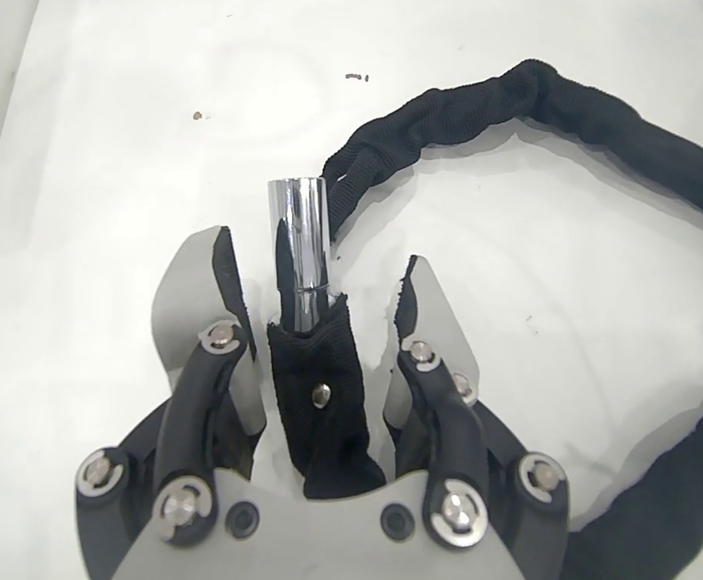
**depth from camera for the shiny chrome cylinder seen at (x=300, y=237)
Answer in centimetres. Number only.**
11.0

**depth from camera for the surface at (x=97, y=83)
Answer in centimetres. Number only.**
17.9

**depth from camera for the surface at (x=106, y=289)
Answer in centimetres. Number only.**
14.3

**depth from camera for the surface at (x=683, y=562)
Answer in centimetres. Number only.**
9.8

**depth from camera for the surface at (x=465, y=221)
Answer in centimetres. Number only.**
15.0

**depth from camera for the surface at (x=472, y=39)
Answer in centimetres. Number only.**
18.4

